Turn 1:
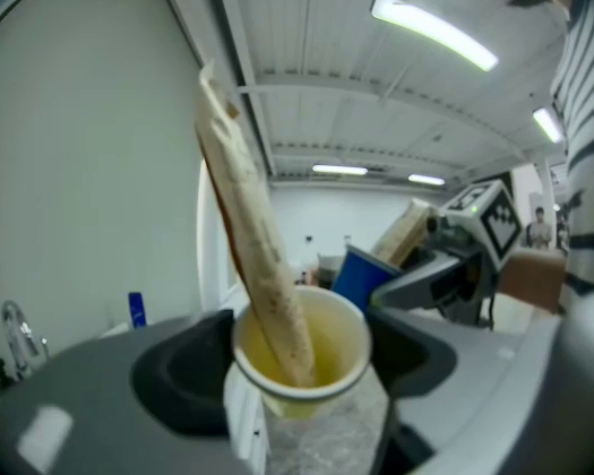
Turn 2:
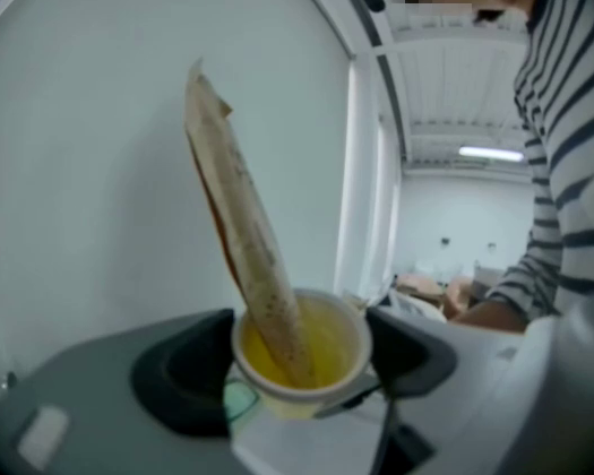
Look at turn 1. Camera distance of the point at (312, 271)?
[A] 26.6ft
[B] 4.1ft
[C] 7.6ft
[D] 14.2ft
[C] 7.6ft
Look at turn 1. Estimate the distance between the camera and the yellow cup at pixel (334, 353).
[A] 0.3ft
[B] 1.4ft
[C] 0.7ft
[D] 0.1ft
[A] 0.3ft
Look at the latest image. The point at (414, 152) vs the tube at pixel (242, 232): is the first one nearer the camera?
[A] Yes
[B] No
[B] No
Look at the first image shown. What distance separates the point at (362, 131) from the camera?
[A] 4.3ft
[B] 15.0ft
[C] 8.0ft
[C] 8.0ft
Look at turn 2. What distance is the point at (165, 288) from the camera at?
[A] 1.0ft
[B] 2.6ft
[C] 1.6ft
[A] 1.0ft
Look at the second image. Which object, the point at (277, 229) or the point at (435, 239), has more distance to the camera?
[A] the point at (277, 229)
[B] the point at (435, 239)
[B] the point at (435, 239)
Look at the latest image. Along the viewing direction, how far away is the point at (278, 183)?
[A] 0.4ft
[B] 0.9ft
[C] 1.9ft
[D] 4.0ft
[C] 1.9ft
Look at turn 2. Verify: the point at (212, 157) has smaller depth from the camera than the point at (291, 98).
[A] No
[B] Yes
[B] Yes
